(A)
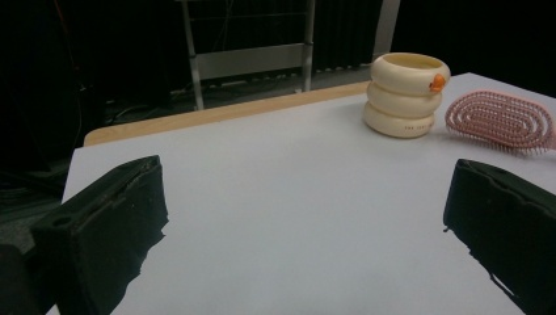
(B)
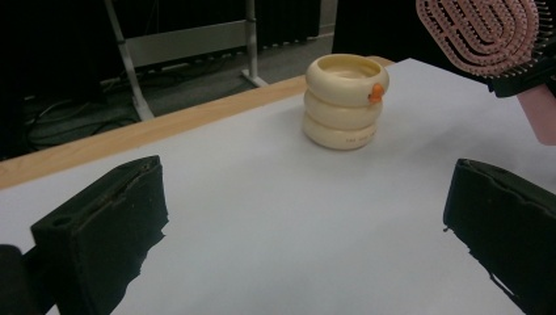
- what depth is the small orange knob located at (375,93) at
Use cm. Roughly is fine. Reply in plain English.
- The depth of the small orange knob located at (375,93) is 32 cm.
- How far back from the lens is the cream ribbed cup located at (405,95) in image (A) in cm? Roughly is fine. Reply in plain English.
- Along the camera's viewing axis, the cream ribbed cup located at (405,95) in image (A) is 37 cm out.
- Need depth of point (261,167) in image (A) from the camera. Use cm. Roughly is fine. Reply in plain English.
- The z-distance from the camera to point (261,167) in image (A) is 35 cm.
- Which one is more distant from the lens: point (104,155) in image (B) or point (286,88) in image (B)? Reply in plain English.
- Of point (104,155) in image (B) and point (286,88) in image (B), the one sitting further away is point (286,88) in image (B).
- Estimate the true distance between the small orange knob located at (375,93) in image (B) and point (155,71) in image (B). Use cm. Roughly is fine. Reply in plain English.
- As the crow flies, the small orange knob located at (375,93) in image (B) to point (155,71) in image (B) is 199 cm.
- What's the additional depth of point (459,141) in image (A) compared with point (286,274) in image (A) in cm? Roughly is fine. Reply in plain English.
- The difference in camera distance, point (459,141) in image (A) minus point (286,274) in image (A), is 18 cm.
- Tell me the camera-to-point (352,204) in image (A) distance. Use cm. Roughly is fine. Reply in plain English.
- From where the picture was taken, point (352,204) in image (A) is about 30 cm away.
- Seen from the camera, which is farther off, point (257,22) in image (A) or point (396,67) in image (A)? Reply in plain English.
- For point (257,22) in image (A) versus point (396,67) in image (A), the deeper object is point (257,22) in image (A).
